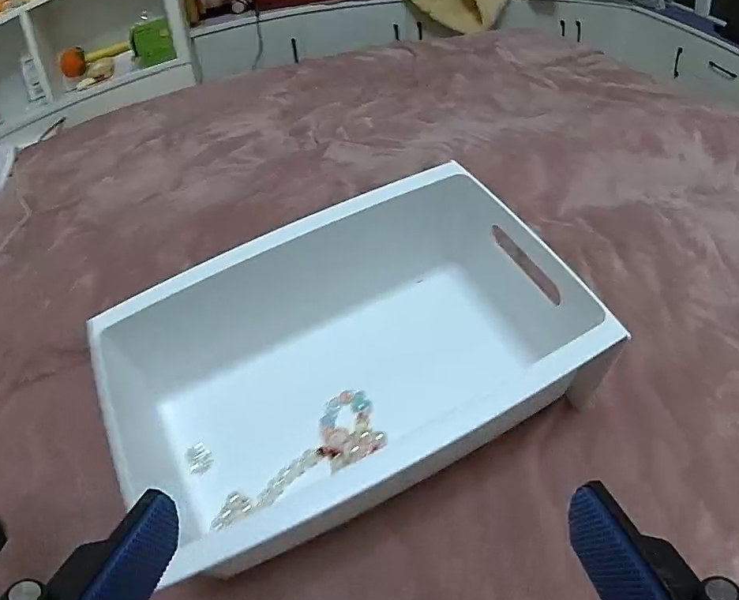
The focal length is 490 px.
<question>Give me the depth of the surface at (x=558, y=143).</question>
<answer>20.3 inches.</answer>
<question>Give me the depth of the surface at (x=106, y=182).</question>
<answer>28.5 inches.</answer>
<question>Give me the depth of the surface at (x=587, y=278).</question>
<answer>15.8 inches.</answer>
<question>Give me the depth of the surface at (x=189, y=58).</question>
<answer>41.8 inches.</answer>
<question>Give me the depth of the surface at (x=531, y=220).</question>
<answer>17.9 inches.</answer>
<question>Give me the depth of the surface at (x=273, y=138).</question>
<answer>28.3 inches.</answer>
